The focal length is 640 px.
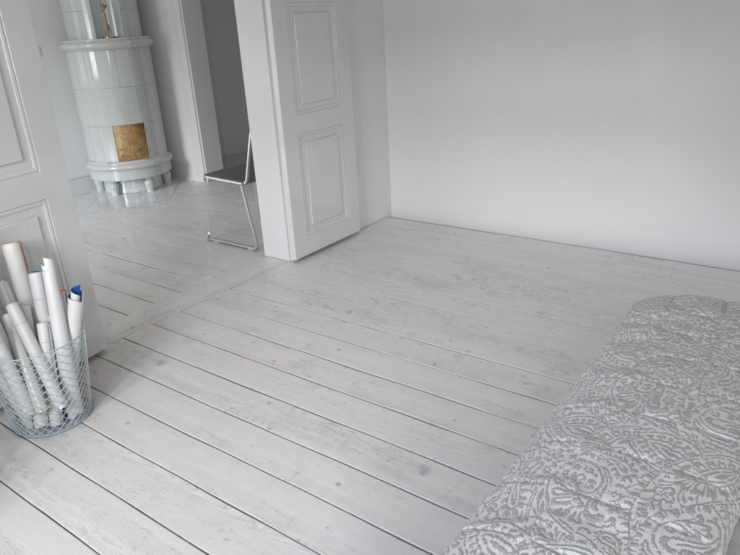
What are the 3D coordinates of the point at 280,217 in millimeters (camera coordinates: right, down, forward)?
(-552, -352, 3934)

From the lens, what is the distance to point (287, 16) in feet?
11.6

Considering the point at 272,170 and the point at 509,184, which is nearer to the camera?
the point at 272,170

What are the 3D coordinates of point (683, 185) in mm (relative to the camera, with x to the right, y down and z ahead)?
(1748, -502, 3576)

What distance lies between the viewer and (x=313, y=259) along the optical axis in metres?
4.02

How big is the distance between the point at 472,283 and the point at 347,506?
181 cm

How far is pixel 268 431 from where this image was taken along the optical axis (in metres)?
2.36

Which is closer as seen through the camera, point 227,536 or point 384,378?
point 227,536

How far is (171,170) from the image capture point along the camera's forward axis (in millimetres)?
6411

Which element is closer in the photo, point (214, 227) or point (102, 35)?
point (214, 227)

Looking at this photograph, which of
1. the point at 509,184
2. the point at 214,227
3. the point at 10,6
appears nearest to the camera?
the point at 10,6

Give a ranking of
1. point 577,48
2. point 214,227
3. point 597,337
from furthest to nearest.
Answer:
point 214,227 → point 577,48 → point 597,337

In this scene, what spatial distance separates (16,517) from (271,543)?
0.83 metres

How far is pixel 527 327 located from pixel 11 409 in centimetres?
225

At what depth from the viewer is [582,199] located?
394 cm

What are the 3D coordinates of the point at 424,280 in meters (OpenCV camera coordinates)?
(0.31, 0.03, 3.61)

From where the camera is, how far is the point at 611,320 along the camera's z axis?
9.95 feet

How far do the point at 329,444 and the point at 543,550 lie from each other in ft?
4.37

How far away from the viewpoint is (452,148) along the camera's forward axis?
4353 mm

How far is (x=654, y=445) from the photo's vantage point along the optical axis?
1.21m

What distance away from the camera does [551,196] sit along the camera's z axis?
4058 millimetres

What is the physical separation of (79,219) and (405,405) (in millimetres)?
3811

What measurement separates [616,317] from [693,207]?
1.01 meters
